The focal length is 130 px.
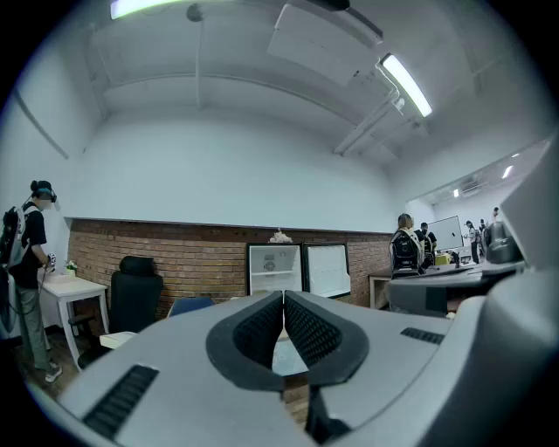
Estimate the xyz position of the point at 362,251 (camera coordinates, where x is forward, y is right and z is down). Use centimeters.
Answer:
(193.1, 131.2, 43.3)

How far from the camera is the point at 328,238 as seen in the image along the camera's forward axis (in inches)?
68.16

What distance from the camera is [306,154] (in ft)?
5.800

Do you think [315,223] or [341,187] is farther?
[341,187]

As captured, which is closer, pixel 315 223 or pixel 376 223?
pixel 315 223

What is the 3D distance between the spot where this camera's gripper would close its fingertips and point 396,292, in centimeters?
13.1

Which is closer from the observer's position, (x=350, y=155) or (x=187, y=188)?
(x=187, y=188)

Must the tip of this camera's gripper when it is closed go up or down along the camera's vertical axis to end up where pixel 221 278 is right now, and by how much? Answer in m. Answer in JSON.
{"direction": "down", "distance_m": 0.462}

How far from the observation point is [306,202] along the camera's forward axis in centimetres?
155.0

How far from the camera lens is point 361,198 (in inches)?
78.80

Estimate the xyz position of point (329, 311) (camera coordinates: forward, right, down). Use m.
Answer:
(0.070, 0.030, 0.053)

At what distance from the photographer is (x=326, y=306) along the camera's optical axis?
0.252 ft

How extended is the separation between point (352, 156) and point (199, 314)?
2964mm

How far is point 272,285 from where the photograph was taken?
3.580ft

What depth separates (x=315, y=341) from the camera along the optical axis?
6.4cm

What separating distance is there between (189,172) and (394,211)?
146.11 inches

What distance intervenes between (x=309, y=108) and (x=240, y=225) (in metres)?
1.969

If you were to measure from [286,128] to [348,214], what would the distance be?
5.229 feet

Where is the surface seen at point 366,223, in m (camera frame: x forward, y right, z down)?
(1.902, 1.362, -0.008)

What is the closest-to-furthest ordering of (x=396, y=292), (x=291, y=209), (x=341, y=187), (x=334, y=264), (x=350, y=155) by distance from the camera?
(x=396, y=292) → (x=334, y=264) → (x=291, y=209) → (x=341, y=187) → (x=350, y=155)

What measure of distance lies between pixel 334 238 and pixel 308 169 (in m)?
1.016

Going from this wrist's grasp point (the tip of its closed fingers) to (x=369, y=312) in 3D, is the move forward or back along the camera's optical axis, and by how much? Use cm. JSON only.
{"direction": "back", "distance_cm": 5.0}

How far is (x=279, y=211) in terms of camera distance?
1392 mm

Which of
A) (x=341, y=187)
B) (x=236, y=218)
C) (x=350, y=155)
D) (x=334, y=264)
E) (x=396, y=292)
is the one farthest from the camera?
(x=350, y=155)

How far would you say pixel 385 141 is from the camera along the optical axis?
199.2cm

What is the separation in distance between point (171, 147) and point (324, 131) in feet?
7.508

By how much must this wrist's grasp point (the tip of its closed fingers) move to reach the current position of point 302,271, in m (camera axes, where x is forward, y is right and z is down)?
(0.851, 0.154, 0.308)
